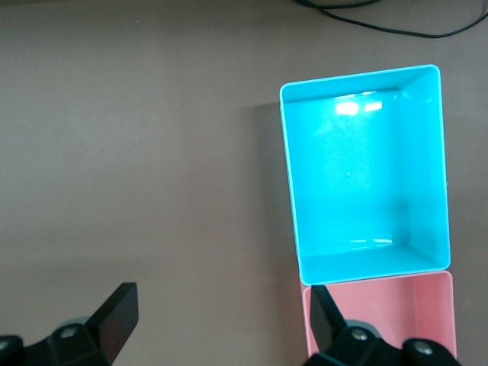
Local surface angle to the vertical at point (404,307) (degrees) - 89 degrees
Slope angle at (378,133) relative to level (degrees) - 0 degrees
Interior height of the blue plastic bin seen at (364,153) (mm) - 96 millimetres
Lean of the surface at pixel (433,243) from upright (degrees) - 3 degrees
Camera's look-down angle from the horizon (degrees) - 84 degrees
